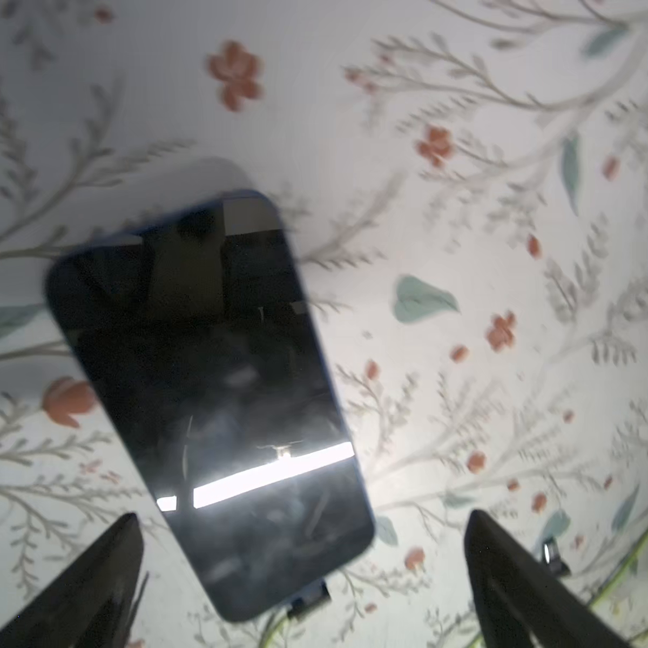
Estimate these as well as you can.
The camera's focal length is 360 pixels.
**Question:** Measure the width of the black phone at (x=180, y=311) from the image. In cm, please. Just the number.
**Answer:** 7.6

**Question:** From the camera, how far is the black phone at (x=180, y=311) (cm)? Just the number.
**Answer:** 12.0

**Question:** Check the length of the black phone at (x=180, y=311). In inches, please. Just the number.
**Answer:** 6.1

